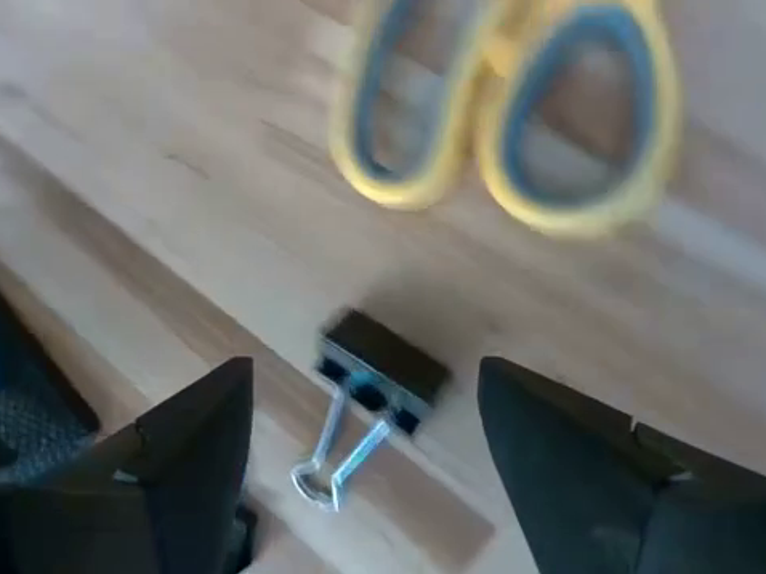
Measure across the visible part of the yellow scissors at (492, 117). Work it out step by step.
True size ≈ 8.2 cm
Edges: (334, 117), (680, 117)
Size in the image = 680 - 334 = 346 px
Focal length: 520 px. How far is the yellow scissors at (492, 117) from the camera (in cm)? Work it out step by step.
Depth = focal length × true size / size in the image = 520 × 8.2 / 346 = 12.3 cm
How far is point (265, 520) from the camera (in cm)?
17.3
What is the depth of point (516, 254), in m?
0.131
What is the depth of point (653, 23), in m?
0.109
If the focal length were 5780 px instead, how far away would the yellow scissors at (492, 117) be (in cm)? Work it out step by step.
Depth = focal length × true size / size in the image = 5780 × 8.2 / 346 = 137.0 cm
